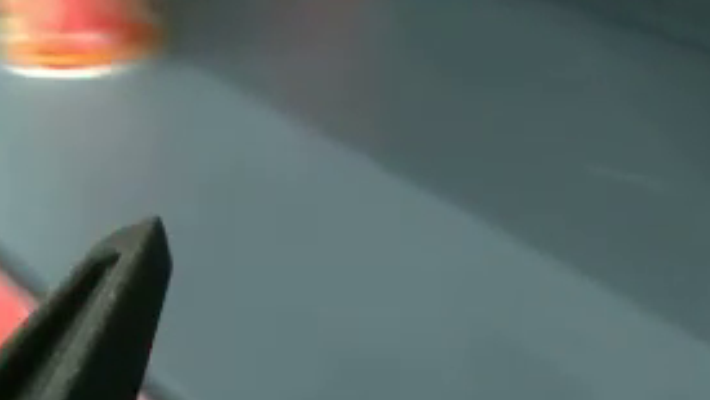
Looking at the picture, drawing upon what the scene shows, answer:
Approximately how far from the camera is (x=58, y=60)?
1.416 ft

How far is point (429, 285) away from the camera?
30.6cm

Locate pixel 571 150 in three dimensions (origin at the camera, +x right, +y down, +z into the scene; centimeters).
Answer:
(9.5, -2.1, 36.5)

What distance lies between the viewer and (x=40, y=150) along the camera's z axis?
389mm

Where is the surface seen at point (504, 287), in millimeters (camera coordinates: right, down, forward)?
(55, 32, 302)

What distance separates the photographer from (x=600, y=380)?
0.867 ft

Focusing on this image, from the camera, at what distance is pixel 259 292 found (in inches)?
12.20

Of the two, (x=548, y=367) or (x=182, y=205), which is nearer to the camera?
(x=548, y=367)

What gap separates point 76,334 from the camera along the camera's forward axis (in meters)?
0.100

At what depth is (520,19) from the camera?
1.436 feet

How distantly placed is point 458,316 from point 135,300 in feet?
0.639

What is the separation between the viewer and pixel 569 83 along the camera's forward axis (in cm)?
40.2

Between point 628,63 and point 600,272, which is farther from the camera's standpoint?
point 628,63

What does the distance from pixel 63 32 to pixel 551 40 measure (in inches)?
9.22

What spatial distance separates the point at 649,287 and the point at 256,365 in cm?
14.1

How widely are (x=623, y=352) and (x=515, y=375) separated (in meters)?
0.038

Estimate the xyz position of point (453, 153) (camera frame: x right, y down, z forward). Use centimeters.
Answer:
(4.4, -2.0, 37.0)

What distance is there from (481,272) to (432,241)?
2.6 cm

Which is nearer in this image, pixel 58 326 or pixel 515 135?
pixel 58 326

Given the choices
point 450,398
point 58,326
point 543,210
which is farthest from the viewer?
point 543,210

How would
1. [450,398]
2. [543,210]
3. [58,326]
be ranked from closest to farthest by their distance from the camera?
[58,326] → [450,398] → [543,210]

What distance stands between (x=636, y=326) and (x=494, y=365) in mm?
52

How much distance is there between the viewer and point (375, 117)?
39.5 cm
